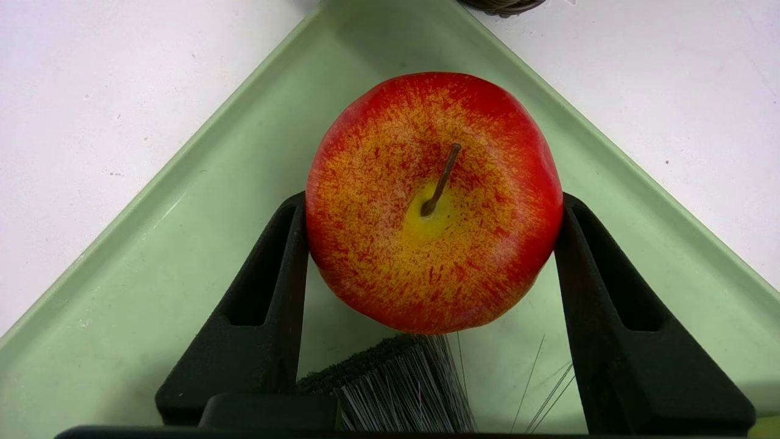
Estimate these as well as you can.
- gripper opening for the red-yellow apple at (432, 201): 0.067 metres.
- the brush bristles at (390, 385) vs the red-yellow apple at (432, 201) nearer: The red-yellow apple.
